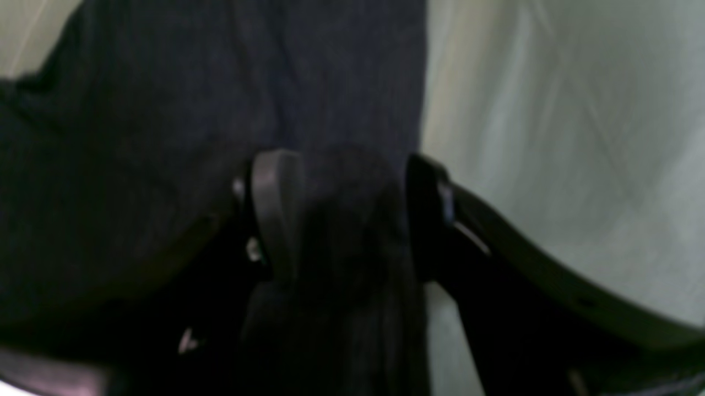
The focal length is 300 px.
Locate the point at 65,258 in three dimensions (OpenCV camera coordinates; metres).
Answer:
(-0.142, 0.030, 0.147)

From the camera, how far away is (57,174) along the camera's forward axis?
15.6 cm

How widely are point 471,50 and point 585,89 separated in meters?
0.05

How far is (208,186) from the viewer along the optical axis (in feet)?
0.45

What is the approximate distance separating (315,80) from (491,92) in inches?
3.26

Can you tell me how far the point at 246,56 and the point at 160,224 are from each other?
9.2 cm

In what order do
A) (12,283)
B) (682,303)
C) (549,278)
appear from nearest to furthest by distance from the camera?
(549,278), (682,303), (12,283)

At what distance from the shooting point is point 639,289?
11.9cm

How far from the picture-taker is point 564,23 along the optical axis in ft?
0.46

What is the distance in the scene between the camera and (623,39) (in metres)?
0.14

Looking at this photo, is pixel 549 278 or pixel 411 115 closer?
pixel 549 278

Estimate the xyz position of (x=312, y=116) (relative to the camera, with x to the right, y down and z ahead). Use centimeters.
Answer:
(-2.0, -4.0, 14.6)

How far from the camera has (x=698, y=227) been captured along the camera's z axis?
0.12 m

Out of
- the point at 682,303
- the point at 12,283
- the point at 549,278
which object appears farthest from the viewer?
the point at 12,283

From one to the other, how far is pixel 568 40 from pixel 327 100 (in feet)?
0.37

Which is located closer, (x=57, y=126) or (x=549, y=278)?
(x=549, y=278)

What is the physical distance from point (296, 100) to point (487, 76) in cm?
9.1

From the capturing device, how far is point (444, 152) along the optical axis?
13.6 centimetres

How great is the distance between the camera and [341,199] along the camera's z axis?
12.1 cm

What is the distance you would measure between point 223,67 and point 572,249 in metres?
0.18

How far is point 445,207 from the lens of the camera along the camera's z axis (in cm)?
8.3

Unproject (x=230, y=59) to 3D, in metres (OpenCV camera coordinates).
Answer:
(-0.063, -0.072, 0.155)
